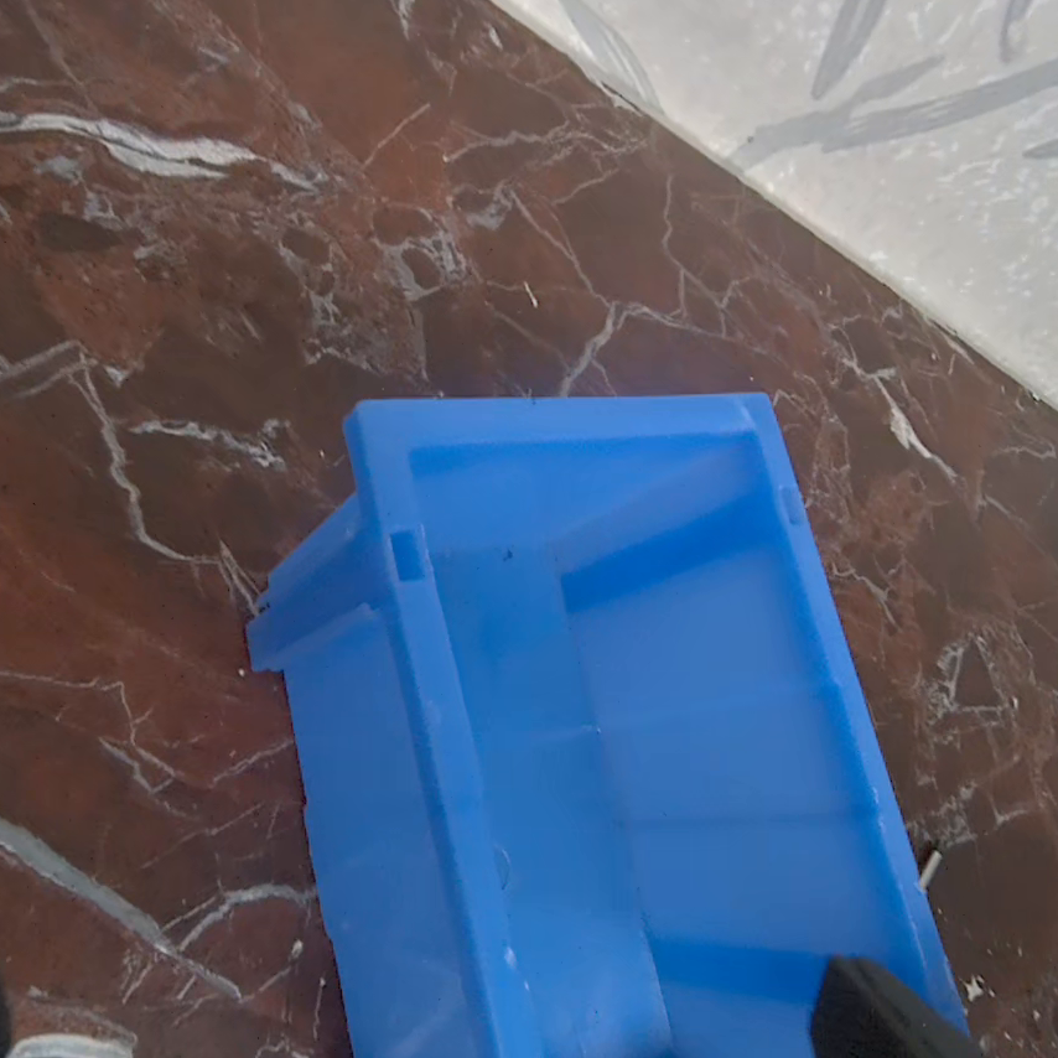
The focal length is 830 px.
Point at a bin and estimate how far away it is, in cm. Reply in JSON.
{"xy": [606, 834], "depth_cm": 32.7}
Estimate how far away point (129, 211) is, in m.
0.305
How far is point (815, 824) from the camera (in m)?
0.257
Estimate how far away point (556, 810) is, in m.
0.320
